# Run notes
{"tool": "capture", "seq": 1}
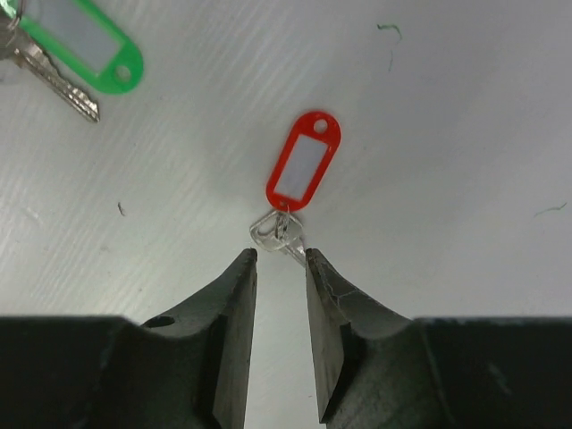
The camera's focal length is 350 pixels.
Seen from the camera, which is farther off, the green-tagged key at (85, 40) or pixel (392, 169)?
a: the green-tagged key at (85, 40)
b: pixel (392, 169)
b
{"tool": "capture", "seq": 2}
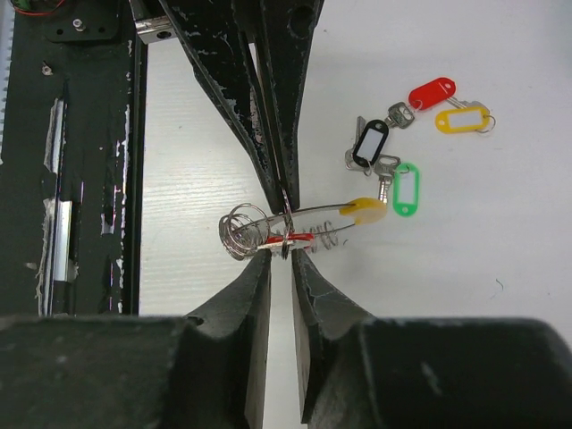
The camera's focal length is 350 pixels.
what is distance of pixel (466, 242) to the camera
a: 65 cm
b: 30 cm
b
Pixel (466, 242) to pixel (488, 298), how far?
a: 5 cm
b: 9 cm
a
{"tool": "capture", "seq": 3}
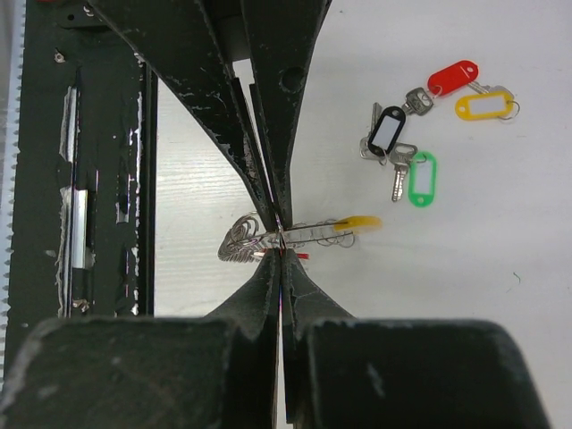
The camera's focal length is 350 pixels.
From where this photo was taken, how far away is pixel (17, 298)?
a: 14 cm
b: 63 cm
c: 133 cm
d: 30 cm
d
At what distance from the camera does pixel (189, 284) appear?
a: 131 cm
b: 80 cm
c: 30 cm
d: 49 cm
c
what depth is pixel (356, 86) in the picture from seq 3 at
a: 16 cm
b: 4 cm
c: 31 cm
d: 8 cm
c
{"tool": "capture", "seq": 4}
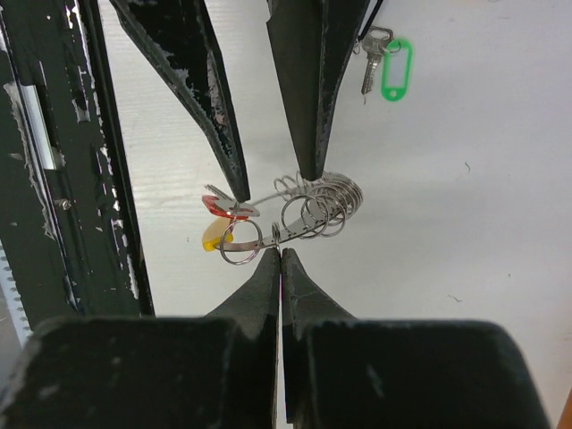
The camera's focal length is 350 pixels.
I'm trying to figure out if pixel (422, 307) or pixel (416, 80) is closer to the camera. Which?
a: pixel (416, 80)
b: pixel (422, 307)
a
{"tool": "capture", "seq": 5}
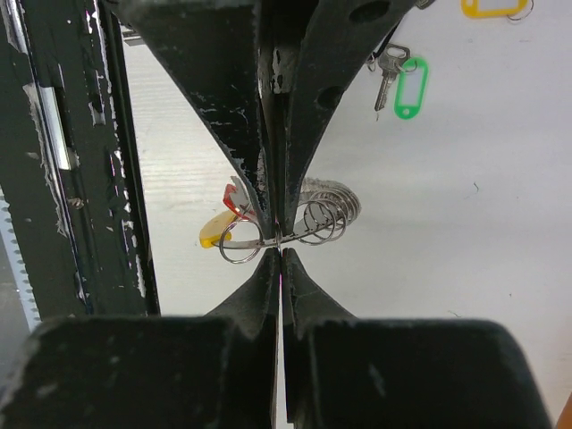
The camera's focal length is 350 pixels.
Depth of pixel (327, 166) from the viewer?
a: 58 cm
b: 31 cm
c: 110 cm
b
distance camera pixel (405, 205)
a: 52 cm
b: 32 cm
b
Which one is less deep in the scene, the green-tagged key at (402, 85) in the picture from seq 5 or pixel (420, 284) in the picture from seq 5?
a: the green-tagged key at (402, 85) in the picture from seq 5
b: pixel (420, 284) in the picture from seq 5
a
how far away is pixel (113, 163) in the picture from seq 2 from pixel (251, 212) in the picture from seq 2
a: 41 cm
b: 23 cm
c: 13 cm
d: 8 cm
c
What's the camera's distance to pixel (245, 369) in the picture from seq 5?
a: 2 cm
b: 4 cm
b
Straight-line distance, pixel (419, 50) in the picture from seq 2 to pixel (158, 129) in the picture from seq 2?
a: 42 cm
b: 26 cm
b
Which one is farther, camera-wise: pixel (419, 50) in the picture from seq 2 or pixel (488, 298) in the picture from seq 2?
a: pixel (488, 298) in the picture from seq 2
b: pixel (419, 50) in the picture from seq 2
b
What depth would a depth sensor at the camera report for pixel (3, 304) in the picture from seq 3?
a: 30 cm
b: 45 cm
a
